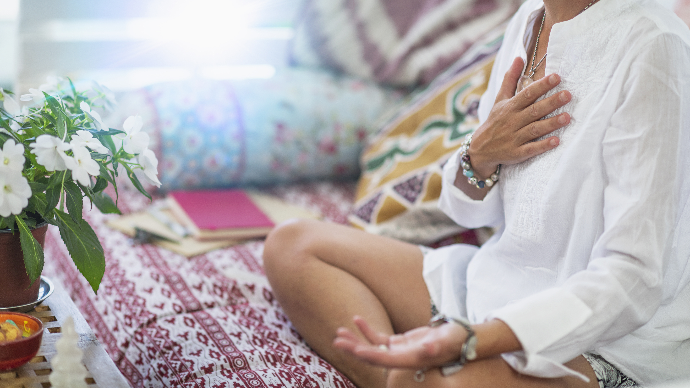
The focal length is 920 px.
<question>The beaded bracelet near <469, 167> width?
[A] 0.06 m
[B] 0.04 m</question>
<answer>A</answer>
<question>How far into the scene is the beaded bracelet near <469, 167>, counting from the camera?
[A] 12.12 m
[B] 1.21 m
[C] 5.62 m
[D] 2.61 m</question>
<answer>B</answer>
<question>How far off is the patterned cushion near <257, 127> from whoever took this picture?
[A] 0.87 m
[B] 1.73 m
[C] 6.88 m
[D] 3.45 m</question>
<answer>B</answer>
